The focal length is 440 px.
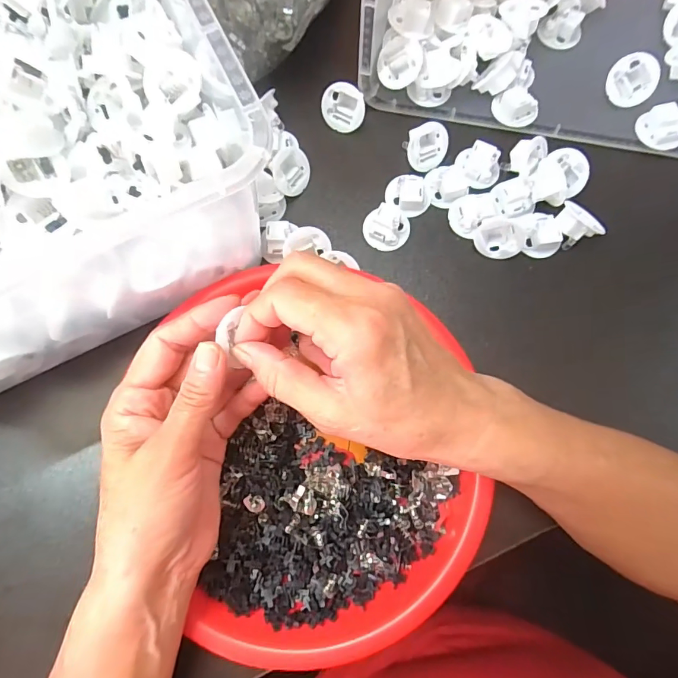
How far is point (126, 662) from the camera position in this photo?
0.674ft

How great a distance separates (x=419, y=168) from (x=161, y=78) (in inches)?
7.00

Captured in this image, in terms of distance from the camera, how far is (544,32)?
0.341m

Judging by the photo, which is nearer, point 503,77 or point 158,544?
point 158,544

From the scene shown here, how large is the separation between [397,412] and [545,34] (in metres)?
0.337

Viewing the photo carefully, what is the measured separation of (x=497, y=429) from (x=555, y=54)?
0.319 metres

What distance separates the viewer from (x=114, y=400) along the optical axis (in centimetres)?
21.7

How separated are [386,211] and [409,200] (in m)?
0.021

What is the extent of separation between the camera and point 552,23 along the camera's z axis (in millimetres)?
336

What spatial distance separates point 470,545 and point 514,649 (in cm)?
16.1

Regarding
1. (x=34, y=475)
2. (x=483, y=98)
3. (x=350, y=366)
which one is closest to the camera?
(x=350, y=366)

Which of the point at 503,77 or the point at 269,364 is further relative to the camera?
the point at 503,77

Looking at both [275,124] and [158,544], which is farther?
[275,124]

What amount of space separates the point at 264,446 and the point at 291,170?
0.648ft

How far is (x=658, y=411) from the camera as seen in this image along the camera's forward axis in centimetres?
36.7

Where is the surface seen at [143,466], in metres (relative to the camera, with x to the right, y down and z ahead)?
(-0.087, 0.057, 0.196)

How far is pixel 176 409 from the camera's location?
209mm

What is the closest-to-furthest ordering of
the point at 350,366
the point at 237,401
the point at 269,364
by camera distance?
the point at 350,366
the point at 269,364
the point at 237,401

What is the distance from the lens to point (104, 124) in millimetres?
239

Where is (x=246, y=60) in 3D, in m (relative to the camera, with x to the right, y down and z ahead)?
(-0.068, -0.204, 0.321)

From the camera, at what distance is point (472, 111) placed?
32.8 cm

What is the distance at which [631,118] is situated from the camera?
32.1cm

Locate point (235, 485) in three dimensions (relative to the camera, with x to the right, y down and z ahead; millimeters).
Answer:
(-63, 90, 267)
